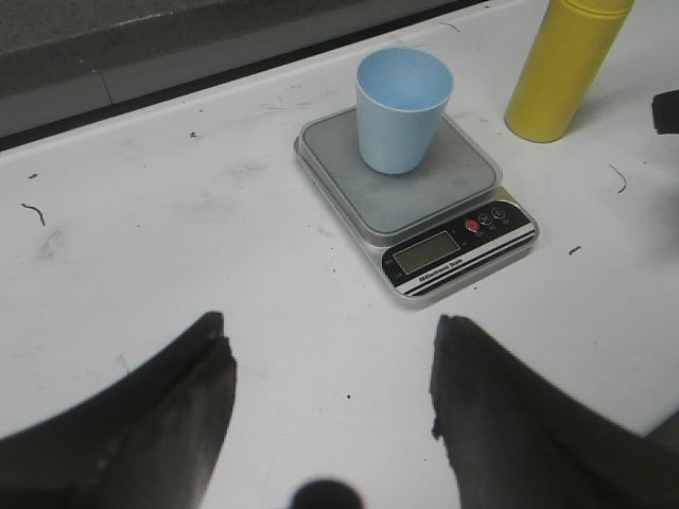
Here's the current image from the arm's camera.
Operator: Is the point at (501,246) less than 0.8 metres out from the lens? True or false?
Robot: true
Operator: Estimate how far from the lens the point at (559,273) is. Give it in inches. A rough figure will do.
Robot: about 17 inches
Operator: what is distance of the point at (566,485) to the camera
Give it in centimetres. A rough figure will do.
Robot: about 7 centimetres
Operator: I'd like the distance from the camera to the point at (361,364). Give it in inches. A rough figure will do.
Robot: about 15 inches
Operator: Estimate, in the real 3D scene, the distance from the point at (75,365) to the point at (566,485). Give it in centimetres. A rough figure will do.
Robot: about 38 centimetres
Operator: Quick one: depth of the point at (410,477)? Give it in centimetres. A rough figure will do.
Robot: about 34 centimetres
